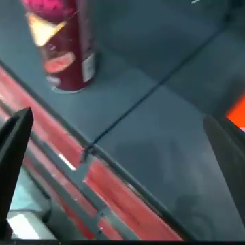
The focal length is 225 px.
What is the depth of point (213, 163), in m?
0.238
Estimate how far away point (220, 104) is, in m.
0.278
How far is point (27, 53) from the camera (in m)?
0.329
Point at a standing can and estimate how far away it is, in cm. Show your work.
Location: (60, 44)
Edge pixels: (39, 47), (92, 39)
Span in pixels = sqrt((92 - 39)**2 + (47 - 39)**2) = 54 px
Physical span ~ 5.8 cm
Distance = focal length * physical span / span in pixels = 225 * 5.8 / 54 = 24.2 cm
